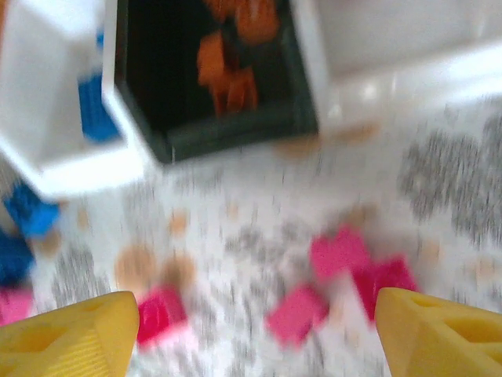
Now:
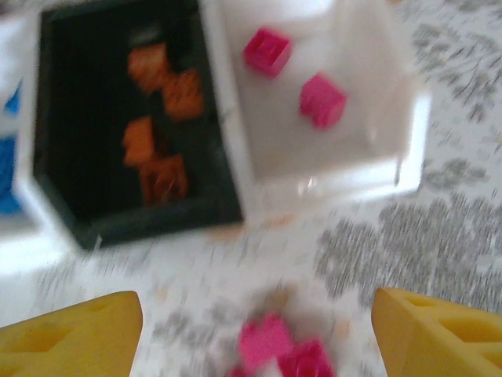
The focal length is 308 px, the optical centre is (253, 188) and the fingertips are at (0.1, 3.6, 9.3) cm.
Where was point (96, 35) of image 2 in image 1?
out of view
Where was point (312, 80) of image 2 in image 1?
out of view
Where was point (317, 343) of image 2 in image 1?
[399, 259]
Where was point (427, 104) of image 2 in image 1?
out of view
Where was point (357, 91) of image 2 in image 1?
out of view
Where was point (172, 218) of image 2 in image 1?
[243, 127]
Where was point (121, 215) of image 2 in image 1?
[193, 125]
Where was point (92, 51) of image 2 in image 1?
out of view
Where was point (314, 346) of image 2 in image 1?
[396, 262]
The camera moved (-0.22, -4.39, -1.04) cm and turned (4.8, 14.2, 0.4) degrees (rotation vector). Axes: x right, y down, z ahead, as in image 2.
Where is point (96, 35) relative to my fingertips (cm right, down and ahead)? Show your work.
Match in image 1: out of view, so can't triangulate
Estimated depth ≈ 24.4 cm
Right of the camera ≈ -12.7 cm
Down from the camera ≈ -12.3 cm
Offset = (right, down, depth) − fingertips = (-12.7, -12.3, 24.4) − (0.1, 3.6, 9.3) = (-12.8, -15.9, 15.1) cm
Is that point where the fingertips would close? no
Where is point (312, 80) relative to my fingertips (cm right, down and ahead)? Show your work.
Match in image 1: out of view, so can't triangulate
Estimated depth ≈ 23.8 cm
Right of the camera = (x − centre x) × depth ÷ focal length = (312 − 253) × 23.8 ÷ 308 = 4.6 cm
Down from the camera = (y − centre y) × depth ÷ focal length = (80 − 188) × 23.8 ÷ 308 = -8.3 cm
Offset = (right, down, depth) − fingertips = (4.6, -8.3, 23.8) − (0.1, 3.6, 9.3) = (4.5, -11.9, 14.5) cm
Is that point where the fingertips would close? no
